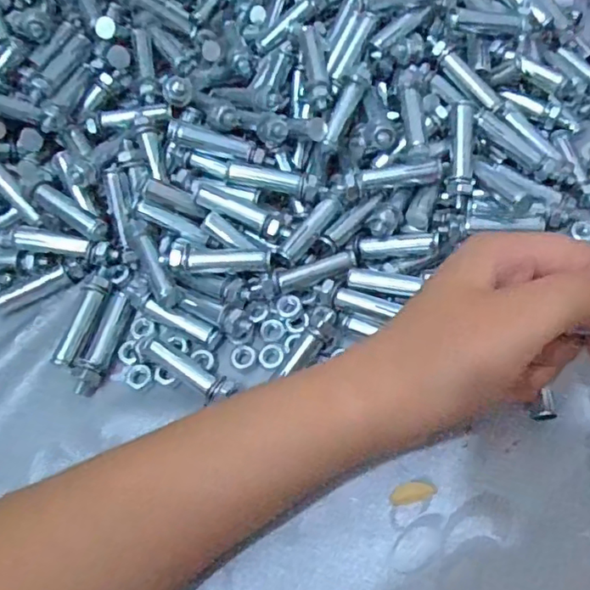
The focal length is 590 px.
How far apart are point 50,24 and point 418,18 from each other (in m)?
0.221

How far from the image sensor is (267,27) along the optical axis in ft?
1.230

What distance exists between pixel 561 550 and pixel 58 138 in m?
0.333

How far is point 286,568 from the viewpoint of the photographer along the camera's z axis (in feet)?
0.837

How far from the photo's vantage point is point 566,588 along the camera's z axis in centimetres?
23.9

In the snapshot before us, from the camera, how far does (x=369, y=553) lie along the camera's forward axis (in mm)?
254

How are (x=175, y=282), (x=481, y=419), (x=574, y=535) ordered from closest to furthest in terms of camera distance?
1. (x=574, y=535)
2. (x=481, y=419)
3. (x=175, y=282)

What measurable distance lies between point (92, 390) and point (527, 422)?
8.46 inches

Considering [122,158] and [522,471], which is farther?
[122,158]

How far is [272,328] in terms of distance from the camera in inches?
12.03

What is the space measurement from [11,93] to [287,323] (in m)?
0.207

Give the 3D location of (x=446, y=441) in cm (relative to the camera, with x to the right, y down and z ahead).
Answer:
(7.2, 6.9, 27.4)

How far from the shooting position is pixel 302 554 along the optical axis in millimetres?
256

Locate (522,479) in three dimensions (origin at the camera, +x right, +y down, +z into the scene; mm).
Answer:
(104, 85, 262)

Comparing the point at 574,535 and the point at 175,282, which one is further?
the point at 175,282

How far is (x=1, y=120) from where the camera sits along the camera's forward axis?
0.342 meters

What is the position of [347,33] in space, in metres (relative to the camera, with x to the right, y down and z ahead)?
(0.031, -0.154, 0.344)

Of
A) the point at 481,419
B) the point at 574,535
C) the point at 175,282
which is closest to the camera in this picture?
the point at 574,535

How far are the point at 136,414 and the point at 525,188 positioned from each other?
0.773 feet

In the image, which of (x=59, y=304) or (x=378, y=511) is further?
(x=59, y=304)

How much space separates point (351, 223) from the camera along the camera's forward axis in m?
0.314

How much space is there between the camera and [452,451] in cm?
27.1

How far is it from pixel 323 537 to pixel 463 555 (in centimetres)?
6.1
